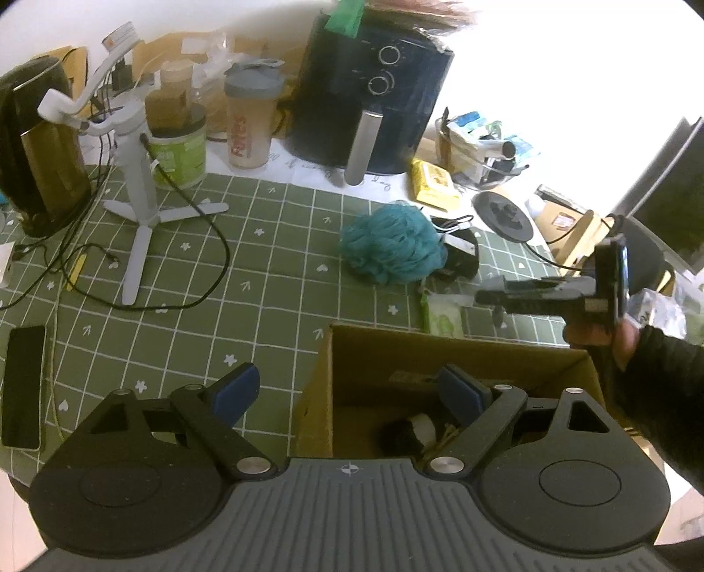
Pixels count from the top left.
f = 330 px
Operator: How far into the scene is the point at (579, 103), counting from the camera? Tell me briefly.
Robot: The point at (579, 103) is at a depth of 68.2 centimeters.
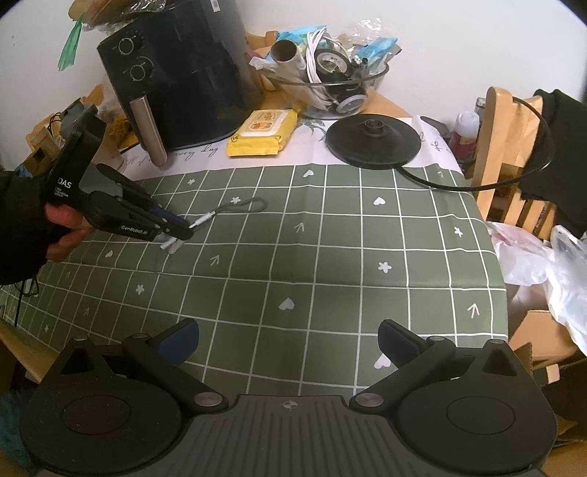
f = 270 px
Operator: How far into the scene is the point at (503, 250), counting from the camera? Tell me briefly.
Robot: The point at (503, 250) is at a depth of 29.6 centimeters.
